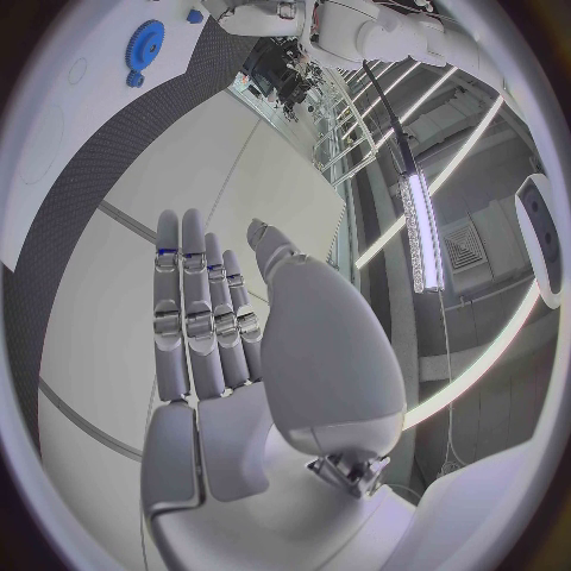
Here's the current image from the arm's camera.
The camera's distance to pixel [419, 312] comes out to 1.58 m.
The vector from pixel [135, 259] to pixel [156, 205] has a length of 0.31 m.
The camera's distance to pixel [135, 259] comes out to 0.75 m.
Ranking pixel [201, 157] and pixel [380, 158] by depth, the farther comes out as pixel [380, 158].
